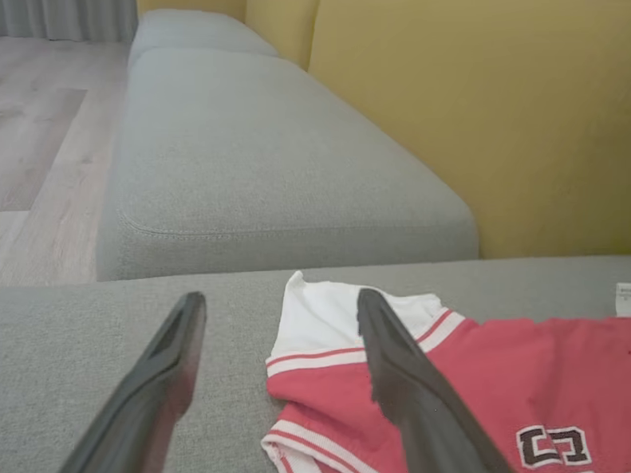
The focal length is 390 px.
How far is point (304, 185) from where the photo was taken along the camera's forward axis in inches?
22.08

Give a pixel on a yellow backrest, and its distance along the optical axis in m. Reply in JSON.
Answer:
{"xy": [525, 109], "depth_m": 0.617}

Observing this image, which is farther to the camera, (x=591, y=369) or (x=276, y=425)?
(x=591, y=369)

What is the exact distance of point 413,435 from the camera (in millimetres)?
73

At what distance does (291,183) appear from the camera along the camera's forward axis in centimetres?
55.7

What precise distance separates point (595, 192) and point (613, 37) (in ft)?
0.64

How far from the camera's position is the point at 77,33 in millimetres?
2900

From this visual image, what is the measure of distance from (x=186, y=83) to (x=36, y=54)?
7.512 ft

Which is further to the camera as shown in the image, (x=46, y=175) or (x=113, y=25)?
(x=113, y=25)

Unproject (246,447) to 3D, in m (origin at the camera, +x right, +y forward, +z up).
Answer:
(-0.038, 0.206, -0.118)

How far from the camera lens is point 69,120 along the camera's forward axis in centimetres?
156.6

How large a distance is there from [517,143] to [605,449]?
1.603ft

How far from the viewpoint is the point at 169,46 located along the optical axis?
51.70 inches

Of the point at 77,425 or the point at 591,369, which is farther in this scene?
the point at 591,369

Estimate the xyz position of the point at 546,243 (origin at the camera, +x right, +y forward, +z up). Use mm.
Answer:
(349, 623, -12)

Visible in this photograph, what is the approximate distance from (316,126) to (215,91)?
26.7 cm

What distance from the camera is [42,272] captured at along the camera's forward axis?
2.663 feet

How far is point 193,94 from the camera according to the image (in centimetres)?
82.4
